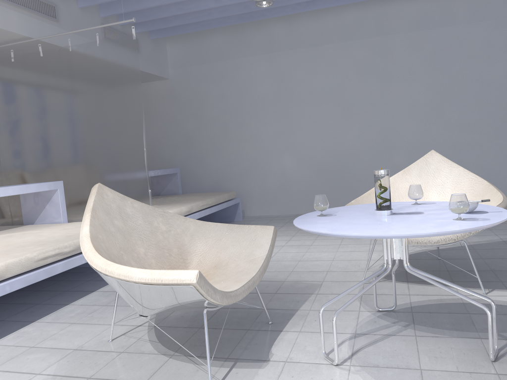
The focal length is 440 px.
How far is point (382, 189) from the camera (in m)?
1.782
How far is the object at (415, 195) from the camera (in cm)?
203.3
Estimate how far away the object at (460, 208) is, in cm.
155.9
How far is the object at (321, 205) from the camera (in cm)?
193.2
